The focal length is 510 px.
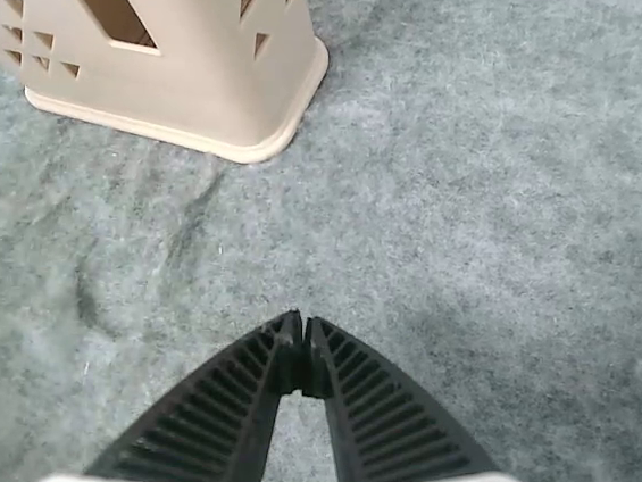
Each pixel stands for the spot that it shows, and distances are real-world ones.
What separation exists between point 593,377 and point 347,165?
0.115 meters

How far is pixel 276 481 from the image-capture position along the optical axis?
0.159m

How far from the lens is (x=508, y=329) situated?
6.57 inches

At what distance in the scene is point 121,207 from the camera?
8.54 inches

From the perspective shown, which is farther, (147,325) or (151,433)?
(147,325)

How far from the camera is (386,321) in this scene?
0.176m

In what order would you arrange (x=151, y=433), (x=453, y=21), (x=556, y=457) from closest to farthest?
(x=151, y=433), (x=556, y=457), (x=453, y=21)

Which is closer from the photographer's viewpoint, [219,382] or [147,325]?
[219,382]

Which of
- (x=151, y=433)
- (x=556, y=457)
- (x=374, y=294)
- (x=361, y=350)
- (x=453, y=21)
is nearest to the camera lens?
(x=151, y=433)

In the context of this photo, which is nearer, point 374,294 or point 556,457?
point 556,457

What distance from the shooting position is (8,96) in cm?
26.1

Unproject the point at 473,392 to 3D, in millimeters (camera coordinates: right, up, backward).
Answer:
(48, -48, -160)

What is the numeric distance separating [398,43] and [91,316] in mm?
171

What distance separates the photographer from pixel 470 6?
0.757ft

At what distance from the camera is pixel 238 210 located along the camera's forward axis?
206 mm

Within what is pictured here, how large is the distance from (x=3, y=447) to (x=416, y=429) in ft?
0.524

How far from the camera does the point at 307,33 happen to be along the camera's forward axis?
0.210 meters

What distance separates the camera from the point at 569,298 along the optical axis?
167 millimetres

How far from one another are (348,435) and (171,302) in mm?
121

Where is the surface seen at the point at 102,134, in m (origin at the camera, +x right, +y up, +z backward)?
(-0.099, 0.048, -0.238)

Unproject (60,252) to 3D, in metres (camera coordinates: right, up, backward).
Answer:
(-0.105, -0.005, -0.212)

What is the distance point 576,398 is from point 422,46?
156 millimetres

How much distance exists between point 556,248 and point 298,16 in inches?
5.11
